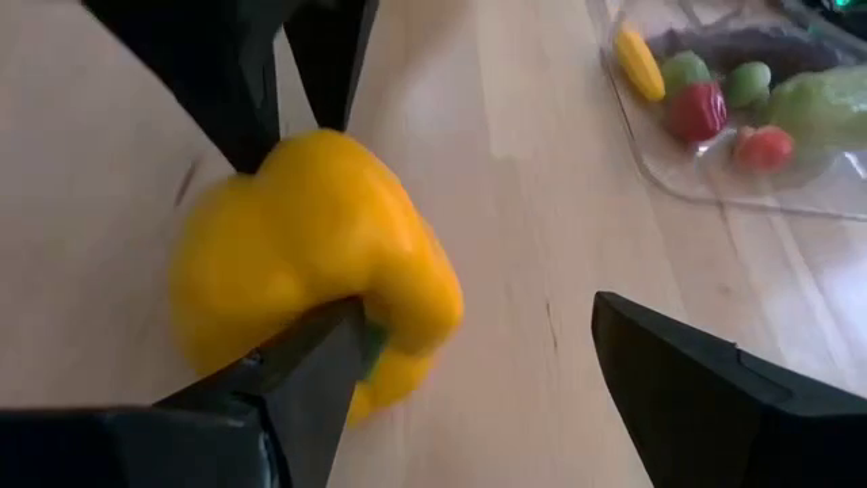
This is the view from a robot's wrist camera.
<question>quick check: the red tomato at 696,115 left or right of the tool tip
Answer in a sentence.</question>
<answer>I'd say right.</answer>
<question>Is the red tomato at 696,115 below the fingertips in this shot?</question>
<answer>No.</answer>
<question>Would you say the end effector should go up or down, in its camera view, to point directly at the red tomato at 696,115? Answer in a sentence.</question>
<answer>Camera frame says up.</answer>
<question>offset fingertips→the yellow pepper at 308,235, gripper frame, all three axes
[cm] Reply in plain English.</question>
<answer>3.8 cm left, 2.3 cm up and 0.2 cm back to reach the yellow pepper at 308,235.</answer>
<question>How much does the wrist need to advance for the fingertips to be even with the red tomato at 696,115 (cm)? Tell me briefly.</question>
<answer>Still 17.9 cm.</answer>
